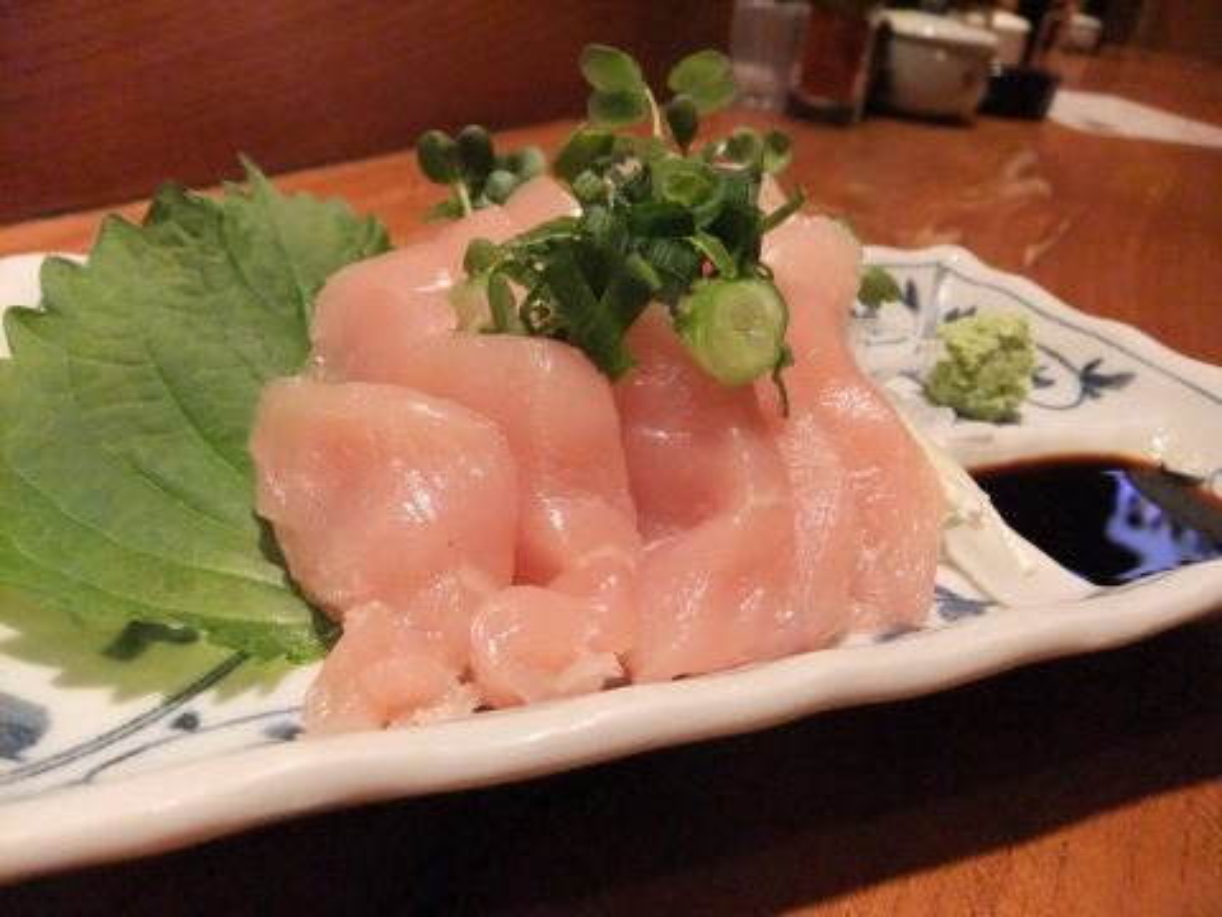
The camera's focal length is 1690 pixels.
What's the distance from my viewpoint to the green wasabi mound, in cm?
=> 32.0 cm
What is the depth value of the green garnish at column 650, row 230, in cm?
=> 24.7 cm
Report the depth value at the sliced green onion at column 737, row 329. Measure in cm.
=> 24.1 cm
